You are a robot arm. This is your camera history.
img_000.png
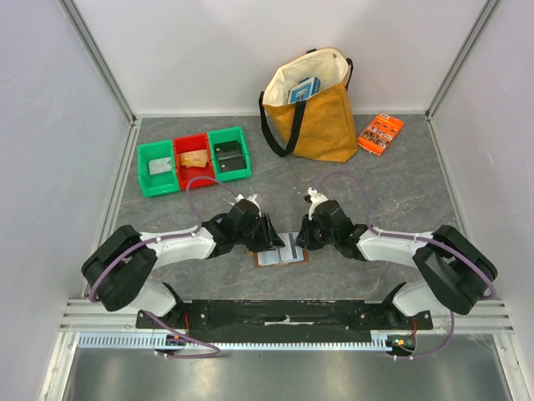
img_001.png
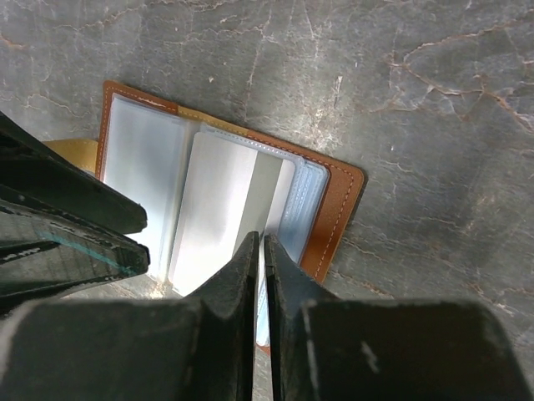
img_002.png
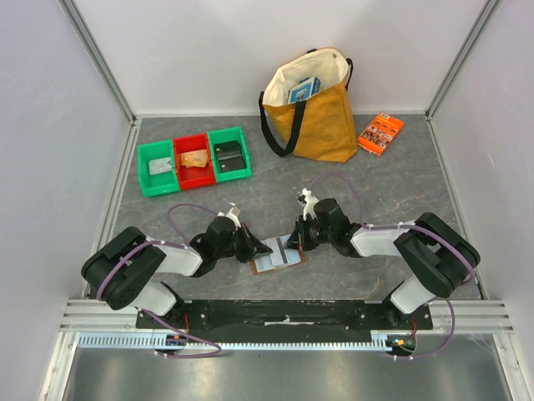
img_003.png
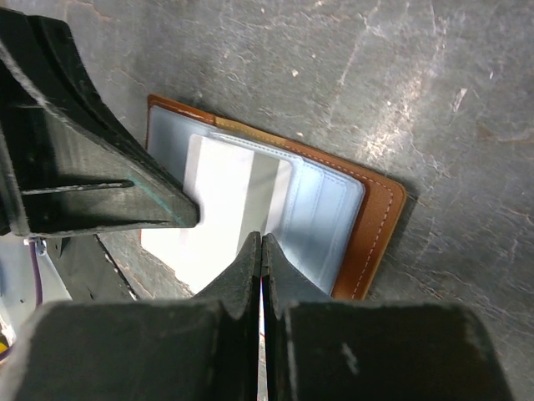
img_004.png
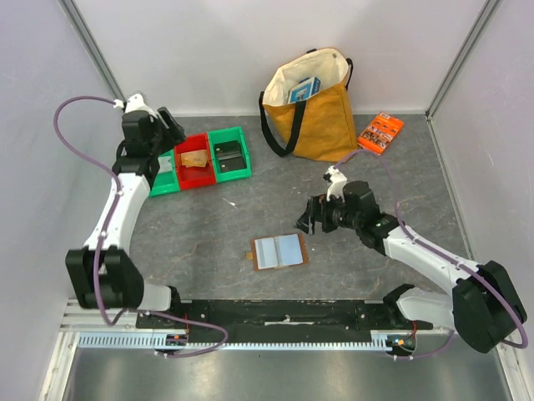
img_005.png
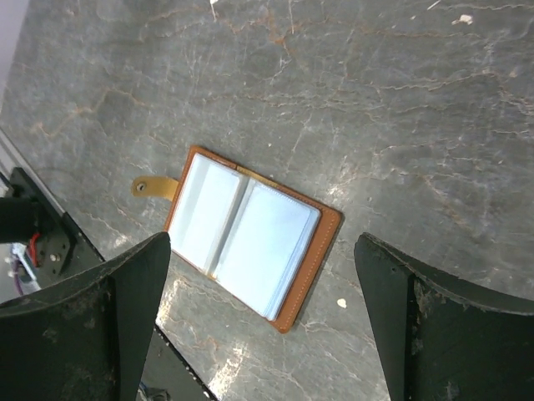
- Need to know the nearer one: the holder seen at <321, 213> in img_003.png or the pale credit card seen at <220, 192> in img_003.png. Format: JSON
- {"answer": "holder"}
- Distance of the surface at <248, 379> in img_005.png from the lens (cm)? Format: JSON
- {"answer_cm": 27.6}
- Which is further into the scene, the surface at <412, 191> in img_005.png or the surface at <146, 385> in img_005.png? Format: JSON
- {"answer": "surface at <146, 385> in img_005.png"}
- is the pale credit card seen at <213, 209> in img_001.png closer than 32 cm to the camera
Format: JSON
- {"answer": true}
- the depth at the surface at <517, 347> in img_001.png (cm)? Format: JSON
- {"answer_cm": 12.2}
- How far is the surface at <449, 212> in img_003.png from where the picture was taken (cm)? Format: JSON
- {"answer_cm": 11.0}
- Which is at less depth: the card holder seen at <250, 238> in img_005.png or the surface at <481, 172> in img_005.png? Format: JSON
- {"answer": "surface at <481, 172> in img_005.png"}
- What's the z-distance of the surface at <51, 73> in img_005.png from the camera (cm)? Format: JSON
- {"answer_cm": 46.4}
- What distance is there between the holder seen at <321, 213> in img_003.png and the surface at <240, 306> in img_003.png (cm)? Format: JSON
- {"answer_cm": 7.3}
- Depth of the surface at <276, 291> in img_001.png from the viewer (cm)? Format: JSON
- {"answer_cm": 8.3}
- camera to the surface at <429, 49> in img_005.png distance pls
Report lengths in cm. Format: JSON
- {"answer_cm": 21.3}
